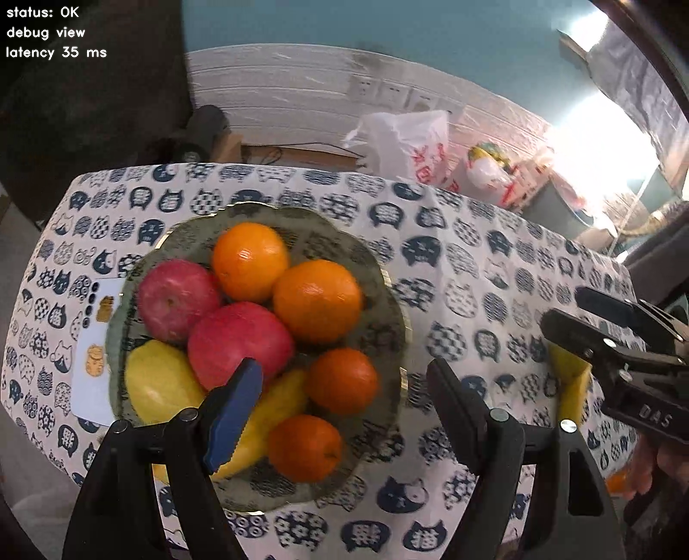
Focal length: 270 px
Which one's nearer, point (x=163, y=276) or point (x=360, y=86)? point (x=163, y=276)
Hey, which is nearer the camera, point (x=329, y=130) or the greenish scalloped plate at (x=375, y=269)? greenish scalloped plate at (x=375, y=269)
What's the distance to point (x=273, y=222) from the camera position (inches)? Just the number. 9.0
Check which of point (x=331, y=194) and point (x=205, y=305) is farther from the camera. point (x=331, y=194)
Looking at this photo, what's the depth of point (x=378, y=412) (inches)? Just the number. 6.4
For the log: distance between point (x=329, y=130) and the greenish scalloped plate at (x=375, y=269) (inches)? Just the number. 28.5
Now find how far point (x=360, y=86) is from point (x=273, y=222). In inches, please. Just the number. 24.9
